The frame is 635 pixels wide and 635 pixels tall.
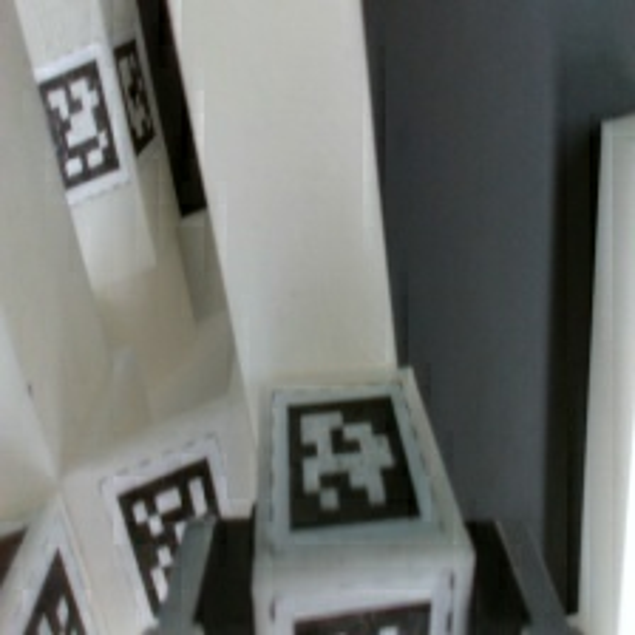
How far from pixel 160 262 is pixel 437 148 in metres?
0.110

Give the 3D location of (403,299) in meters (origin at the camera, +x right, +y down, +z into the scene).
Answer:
(0.036, -0.003, 0.195)

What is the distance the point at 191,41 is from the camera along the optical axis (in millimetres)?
94

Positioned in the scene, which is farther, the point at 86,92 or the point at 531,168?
the point at 531,168

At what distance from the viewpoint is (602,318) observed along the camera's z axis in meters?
0.193

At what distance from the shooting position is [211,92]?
97 millimetres

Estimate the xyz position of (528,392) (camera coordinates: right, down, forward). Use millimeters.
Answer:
(96, 21, 209)

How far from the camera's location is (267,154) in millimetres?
100

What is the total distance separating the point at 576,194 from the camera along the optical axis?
18.8 centimetres

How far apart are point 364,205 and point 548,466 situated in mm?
164

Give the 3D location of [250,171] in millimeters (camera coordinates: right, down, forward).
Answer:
(-16, -18, 100)

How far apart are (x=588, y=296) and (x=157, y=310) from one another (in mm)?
180

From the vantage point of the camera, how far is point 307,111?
0.320ft

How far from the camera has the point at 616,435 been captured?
0.189 m

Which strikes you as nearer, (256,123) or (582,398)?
(256,123)

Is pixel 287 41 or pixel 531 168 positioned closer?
pixel 287 41

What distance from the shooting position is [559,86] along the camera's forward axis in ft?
0.583

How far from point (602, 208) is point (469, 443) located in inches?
3.16

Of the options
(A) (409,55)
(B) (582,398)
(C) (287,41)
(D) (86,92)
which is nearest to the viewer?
(C) (287,41)

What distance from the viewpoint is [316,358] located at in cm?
11.0

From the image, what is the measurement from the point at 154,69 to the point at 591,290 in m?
0.189

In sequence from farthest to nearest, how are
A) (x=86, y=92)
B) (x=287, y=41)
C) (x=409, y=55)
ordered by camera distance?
(x=409, y=55) > (x=86, y=92) > (x=287, y=41)

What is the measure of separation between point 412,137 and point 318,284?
90 millimetres
